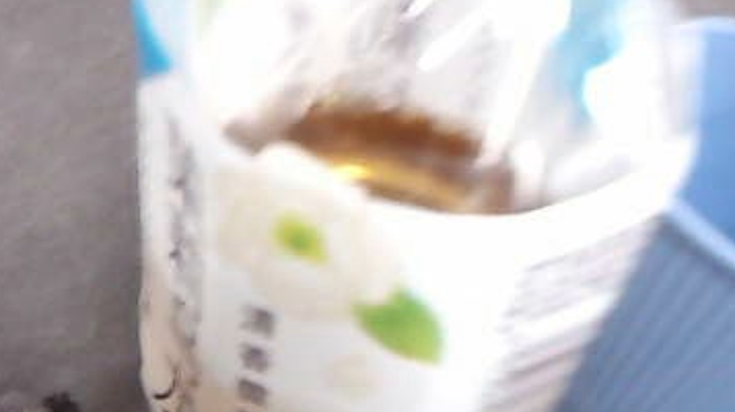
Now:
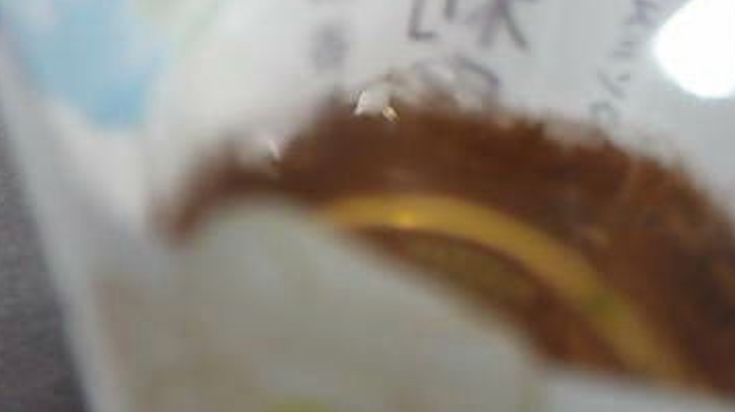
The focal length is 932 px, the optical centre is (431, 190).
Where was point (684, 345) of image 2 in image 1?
moved
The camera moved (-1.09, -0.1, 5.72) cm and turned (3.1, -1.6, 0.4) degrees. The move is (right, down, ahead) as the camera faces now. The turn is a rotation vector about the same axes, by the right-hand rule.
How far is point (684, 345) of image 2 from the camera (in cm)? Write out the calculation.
Match in image 1: it moved, so can't triangulate
Depth by eye ~ 18.5 cm
